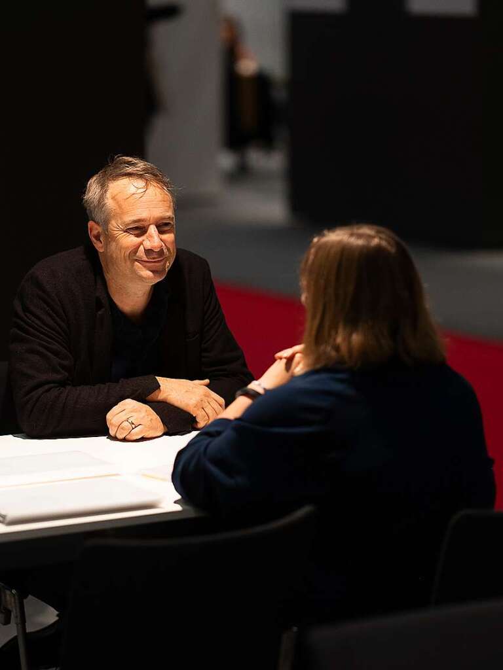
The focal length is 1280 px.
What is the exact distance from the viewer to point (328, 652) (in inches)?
69.6

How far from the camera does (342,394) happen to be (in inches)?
90.7

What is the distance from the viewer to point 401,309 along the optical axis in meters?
2.37

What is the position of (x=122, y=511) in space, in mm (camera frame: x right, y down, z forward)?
(-249, 343, 2479)

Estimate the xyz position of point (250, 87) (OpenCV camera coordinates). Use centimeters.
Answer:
(-1, -289, 1496)

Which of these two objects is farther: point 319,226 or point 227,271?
point 319,226

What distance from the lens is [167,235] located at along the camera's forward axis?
130 inches

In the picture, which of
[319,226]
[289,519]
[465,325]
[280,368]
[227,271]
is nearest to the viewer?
[289,519]

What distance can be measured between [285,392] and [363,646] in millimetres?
640

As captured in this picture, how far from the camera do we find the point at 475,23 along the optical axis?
32.3 ft

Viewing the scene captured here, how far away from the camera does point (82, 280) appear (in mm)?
3334

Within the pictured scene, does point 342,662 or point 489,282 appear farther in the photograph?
point 489,282

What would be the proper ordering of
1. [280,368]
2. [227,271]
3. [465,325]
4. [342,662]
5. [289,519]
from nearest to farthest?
[342,662]
[289,519]
[280,368]
[465,325]
[227,271]

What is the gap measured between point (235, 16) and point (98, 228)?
56.4ft

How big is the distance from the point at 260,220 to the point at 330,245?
998 centimetres

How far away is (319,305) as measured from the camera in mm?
2377

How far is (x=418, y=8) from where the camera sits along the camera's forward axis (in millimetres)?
10227

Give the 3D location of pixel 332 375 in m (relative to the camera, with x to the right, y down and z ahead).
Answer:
(0.15, 0.07, 2.33)

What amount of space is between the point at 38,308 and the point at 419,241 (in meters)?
7.77

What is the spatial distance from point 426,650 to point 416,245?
8977 mm

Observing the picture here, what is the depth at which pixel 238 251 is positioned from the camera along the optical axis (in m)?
10.5

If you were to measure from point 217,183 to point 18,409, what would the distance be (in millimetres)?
10675

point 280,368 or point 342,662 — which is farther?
point 280,368
